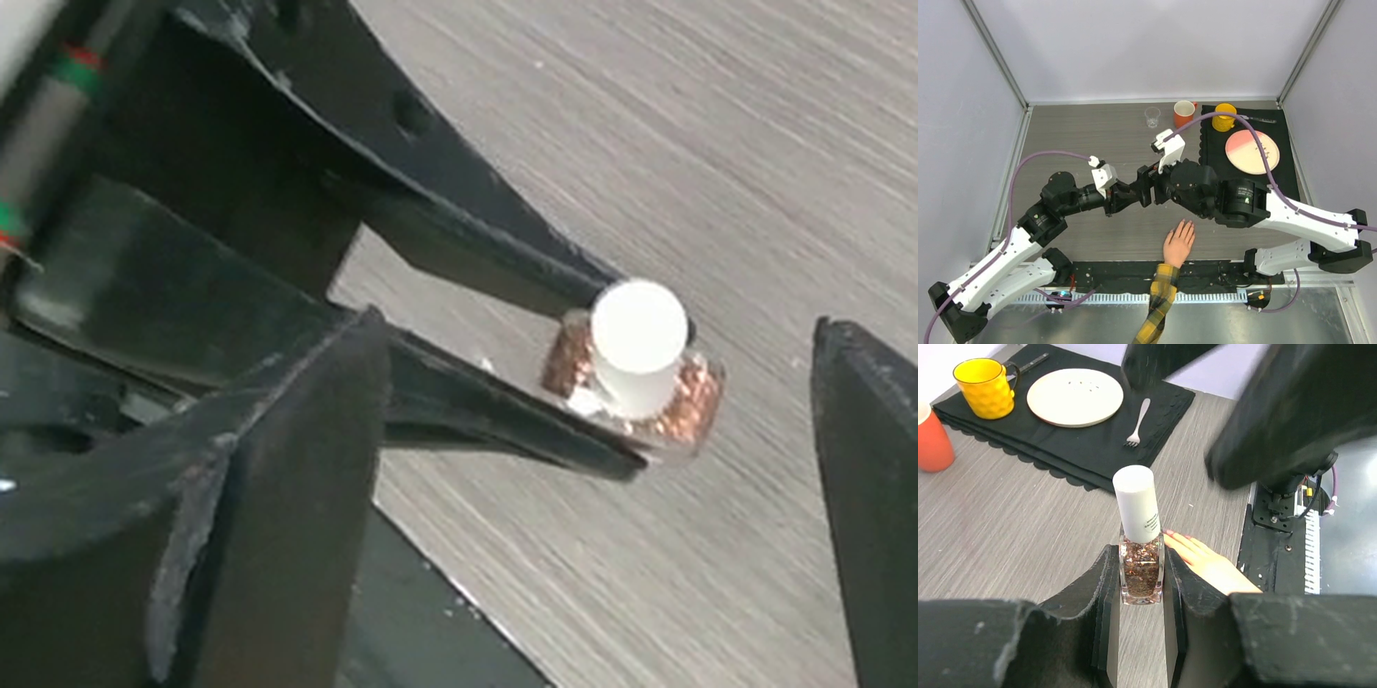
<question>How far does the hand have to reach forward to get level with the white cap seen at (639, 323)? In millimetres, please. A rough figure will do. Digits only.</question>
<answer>17</answer>
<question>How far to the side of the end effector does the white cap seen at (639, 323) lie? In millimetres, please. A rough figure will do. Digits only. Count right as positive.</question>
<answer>7</answer>
